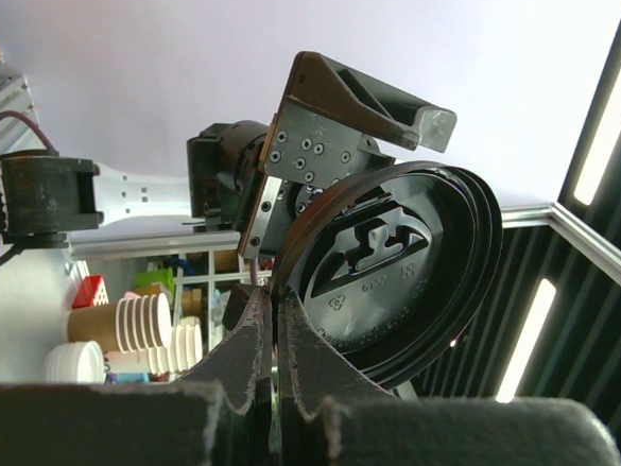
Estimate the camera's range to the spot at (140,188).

~0.478 m.

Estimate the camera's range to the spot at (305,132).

~0.229 m.

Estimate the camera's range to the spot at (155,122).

~0.711 m.

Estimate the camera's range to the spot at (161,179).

~0.514 m.

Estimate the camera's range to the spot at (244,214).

~0.248 m.

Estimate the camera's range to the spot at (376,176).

~0.144 m.

